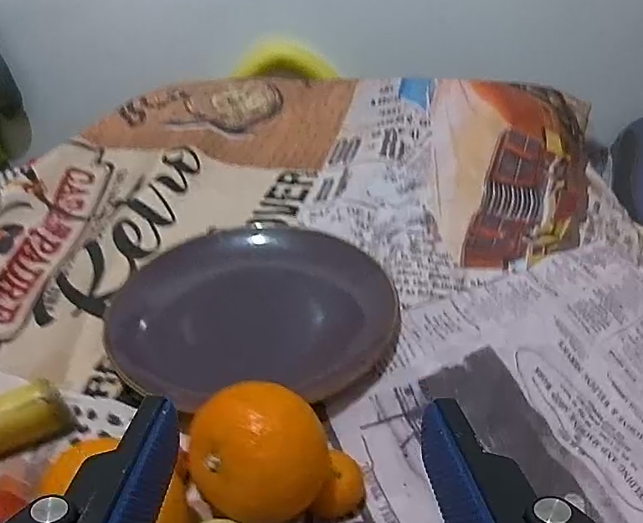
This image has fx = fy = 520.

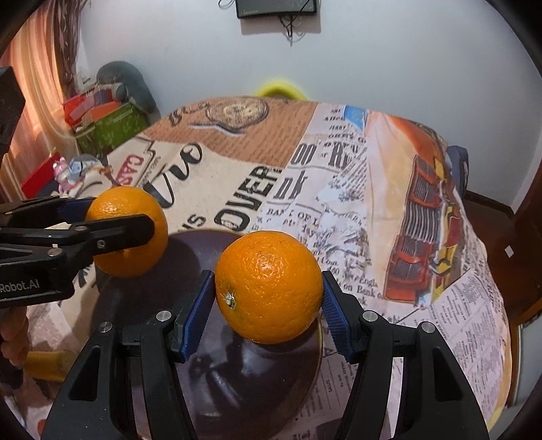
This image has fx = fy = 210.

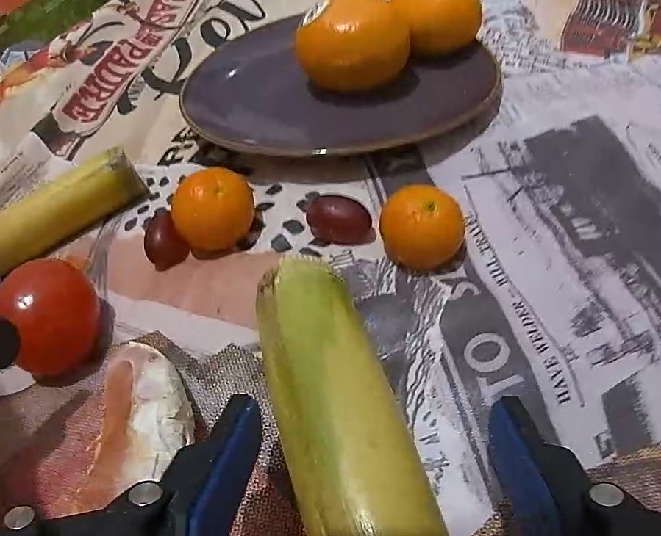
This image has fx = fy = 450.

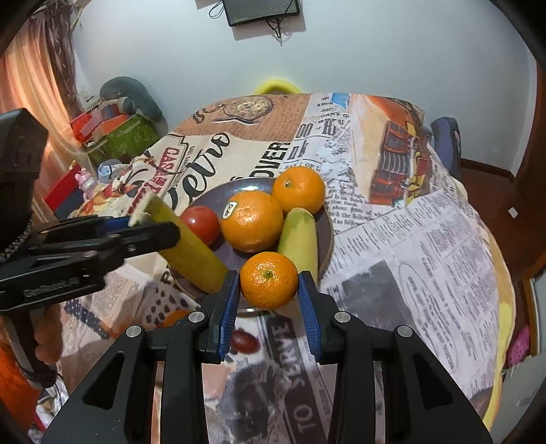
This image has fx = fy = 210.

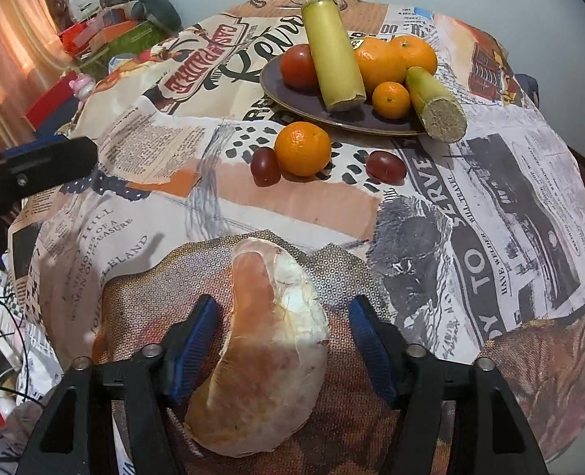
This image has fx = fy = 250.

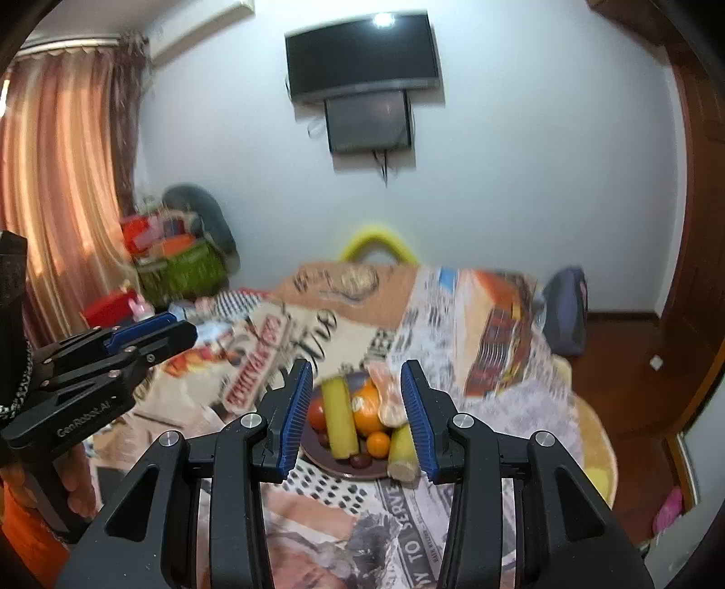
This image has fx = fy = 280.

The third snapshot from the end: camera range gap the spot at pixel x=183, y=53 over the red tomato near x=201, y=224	0.71 m
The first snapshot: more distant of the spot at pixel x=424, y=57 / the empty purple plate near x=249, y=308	the spot at pixel x=424, y=57
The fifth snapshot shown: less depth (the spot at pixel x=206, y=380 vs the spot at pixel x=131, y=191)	the spot at pixel x=206, y=380
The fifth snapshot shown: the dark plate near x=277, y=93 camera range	0.20 m
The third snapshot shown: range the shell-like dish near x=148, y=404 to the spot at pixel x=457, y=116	0.18 m
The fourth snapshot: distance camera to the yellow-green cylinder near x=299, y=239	0.19 m
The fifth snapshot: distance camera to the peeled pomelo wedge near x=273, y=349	0.09 m
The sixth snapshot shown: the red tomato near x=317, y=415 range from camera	0.35 m
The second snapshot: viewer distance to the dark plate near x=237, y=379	0.12 m
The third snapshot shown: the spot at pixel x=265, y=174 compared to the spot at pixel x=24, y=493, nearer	the spot at pixel x=24, y=493
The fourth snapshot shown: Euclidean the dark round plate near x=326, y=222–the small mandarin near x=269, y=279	0.15 m
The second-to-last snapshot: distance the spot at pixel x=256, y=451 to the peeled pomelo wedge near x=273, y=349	0.04 m
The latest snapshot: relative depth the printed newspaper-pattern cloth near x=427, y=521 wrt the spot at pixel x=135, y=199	-1.24 m
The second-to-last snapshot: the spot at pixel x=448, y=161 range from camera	0.17 m
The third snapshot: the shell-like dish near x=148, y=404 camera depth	0.13 m
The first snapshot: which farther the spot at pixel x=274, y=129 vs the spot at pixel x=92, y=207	the spot at pixel x=274, y=129
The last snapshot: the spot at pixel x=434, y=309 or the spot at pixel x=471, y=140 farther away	the spot at pixel x=471, y=140
